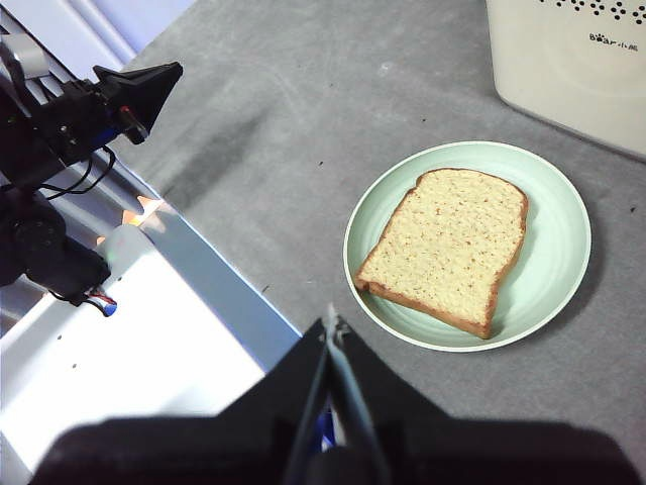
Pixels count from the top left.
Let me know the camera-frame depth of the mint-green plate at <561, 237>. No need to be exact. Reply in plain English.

Along the camera's viewing axis, the mint-green plate at <561, 237> is 37 cm out.

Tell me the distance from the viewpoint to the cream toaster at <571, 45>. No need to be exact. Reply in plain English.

Seen from the camera, the cream toaster at <571, 45> lies at a depth of 33 cm.

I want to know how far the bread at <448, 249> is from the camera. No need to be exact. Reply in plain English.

The camera is separated from the bread at <448, 249> by 38 cm.

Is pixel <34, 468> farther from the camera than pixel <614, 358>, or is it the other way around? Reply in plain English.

Between pixel <34, 468> and pixel <614, 358>, the one lying at greater depth is pixel <34, 468>.

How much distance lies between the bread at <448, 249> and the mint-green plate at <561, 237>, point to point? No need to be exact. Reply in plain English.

The mint-green plate at <561, 237> lies at a distance from the bread at <448, 249> of about 9 cm.

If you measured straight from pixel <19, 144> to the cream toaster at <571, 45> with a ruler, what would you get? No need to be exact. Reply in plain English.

Measured in 3D, the distance from pixel <19, 144> to the cream toaster at <571, 45> is 44 cm.

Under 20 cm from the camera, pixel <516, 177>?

No

